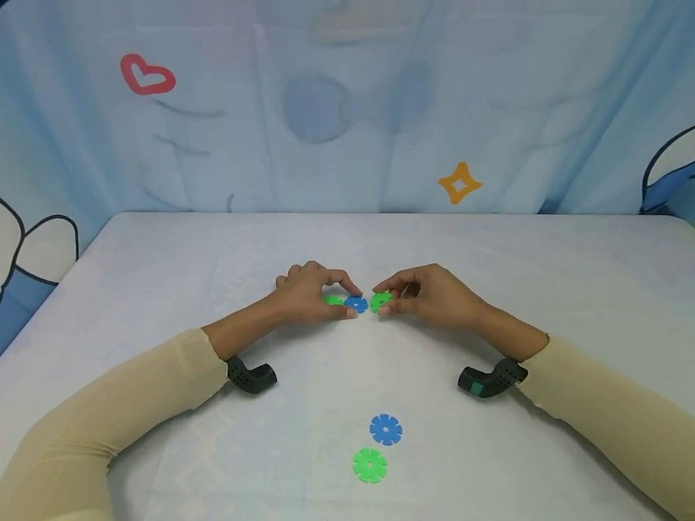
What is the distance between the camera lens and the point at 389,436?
37.5cm

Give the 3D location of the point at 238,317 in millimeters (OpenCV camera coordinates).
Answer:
(-120, 70, 382)

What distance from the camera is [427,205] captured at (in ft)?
2.14

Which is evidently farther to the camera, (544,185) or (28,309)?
(544,185)

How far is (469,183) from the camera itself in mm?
602

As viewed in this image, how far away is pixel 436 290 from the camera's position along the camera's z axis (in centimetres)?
43.6

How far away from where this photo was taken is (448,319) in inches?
16.47

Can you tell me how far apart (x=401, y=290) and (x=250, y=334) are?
0.22 meters

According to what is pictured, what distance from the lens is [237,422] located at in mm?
376

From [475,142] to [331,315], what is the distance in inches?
14.01

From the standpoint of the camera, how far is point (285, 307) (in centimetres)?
40.8

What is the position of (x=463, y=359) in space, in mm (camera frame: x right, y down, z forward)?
(138, 133, 449)

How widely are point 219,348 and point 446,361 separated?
10.54 inches

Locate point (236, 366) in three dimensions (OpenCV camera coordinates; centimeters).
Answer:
(-12.2, 12.9, 37.8)

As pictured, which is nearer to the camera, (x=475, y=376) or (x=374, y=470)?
(x=374, y=470)

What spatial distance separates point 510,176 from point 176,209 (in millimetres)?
585

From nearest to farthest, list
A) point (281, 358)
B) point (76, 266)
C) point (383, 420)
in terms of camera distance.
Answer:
point (383, 420)
point (281, 358)
point (76, 266)

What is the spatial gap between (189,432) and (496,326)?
0.35m

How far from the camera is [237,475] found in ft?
1.11

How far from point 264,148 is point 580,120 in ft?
1.50

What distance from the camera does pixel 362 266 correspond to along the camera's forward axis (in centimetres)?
55.6

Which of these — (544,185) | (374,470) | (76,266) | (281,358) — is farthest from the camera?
(544,185)
